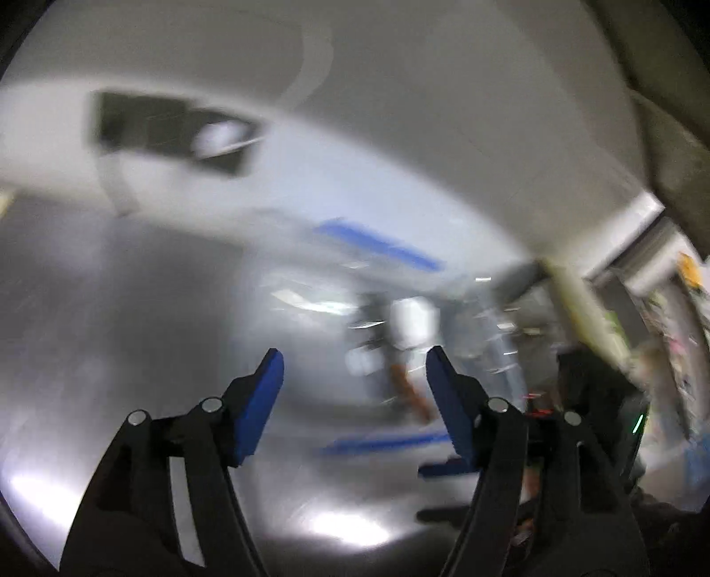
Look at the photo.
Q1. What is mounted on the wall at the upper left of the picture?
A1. It is a dark rectangular panel that looks like an electrical outlet, with something white at its right side.

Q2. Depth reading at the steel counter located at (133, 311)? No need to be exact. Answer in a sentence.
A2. The estimated depth of the steel counter located at (133, 311) from the camera is 27cm.

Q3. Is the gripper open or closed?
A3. It is open.

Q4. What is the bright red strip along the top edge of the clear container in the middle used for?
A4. The strip there is blue, not red, and its use can't be told from the photo.

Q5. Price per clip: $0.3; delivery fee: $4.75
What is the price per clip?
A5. The price per clip is $0.3.

